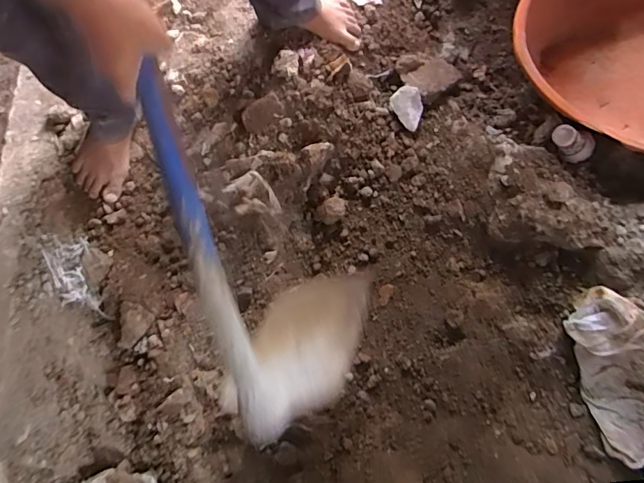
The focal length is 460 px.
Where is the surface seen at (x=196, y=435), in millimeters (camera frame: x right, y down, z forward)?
(-214, 326, 824)

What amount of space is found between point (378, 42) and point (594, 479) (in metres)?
0.902

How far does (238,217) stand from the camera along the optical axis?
3.003 ft

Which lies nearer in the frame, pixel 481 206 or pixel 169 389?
pixel 169 389

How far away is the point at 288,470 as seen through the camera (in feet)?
2.758

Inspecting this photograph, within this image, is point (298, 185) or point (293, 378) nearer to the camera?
point (293, 378)

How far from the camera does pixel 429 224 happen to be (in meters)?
0.937

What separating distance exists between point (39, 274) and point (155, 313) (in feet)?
0.744

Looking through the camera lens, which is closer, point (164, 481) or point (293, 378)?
point (293, 378)

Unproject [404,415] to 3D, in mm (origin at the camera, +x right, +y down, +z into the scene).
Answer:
(150, 309, 867)

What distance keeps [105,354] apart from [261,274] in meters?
0.303

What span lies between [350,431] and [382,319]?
0.205 metres

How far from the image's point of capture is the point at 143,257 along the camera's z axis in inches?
34.07

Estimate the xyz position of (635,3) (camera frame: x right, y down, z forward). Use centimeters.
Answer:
(66.8, -50.6, 91.3)

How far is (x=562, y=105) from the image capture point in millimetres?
818

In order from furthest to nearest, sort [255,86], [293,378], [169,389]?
[255,86] > [169,389] > [293,378]

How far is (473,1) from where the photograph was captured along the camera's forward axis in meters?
1.020

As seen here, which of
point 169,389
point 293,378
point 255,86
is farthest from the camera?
point 255,86

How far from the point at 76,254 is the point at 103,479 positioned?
1.241 feet

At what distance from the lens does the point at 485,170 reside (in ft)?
2.931

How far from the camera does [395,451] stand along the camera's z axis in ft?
2.798

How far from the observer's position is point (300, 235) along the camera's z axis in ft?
3.034

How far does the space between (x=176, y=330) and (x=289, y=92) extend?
1.589ft
